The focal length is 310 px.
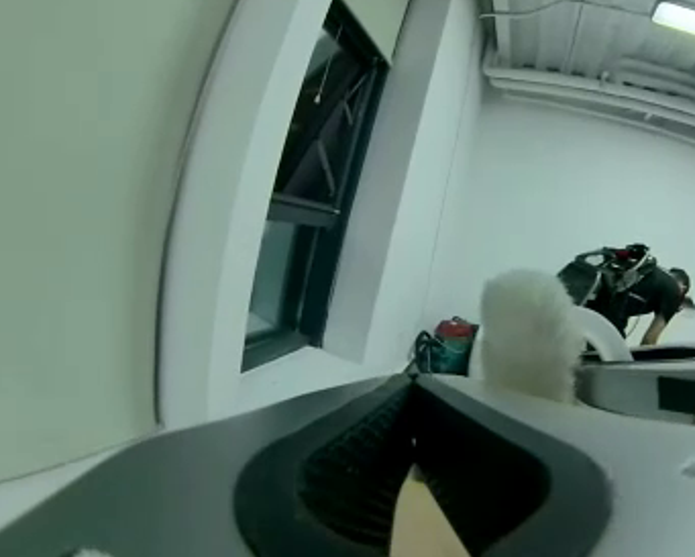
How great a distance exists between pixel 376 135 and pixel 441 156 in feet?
1.659

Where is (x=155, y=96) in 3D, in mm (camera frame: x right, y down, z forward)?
(-408, -346, 532)

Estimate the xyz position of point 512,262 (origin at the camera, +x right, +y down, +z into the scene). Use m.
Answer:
(1.379, -0.111, 2.334)

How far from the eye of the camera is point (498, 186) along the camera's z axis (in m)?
2.300

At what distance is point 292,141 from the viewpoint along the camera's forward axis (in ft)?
4.271

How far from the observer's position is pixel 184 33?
0.509m

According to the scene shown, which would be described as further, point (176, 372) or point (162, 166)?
point (176, 372)

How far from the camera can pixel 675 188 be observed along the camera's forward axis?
1582mm

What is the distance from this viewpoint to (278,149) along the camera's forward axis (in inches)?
24.87

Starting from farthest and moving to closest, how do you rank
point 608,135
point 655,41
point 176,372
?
point 608,135 → point 655,41 → point 176,372

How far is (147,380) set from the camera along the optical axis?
2.412 feet

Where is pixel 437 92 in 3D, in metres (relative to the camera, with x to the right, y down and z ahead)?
(0.405, -0.896, 1.262)

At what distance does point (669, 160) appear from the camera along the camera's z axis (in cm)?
156.4

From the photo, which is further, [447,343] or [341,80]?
[447,343]

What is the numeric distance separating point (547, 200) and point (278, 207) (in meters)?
2.198

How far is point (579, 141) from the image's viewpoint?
1.925m

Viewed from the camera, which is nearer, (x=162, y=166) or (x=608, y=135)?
(x=162, y=166)

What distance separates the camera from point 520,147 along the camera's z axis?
7.109 feet

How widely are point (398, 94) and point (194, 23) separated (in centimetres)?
96.0

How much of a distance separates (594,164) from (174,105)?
281.4 cm

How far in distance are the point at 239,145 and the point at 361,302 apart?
3.220ft

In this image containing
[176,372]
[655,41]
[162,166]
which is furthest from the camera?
[655,41]

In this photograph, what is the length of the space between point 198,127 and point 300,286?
3.309 feet
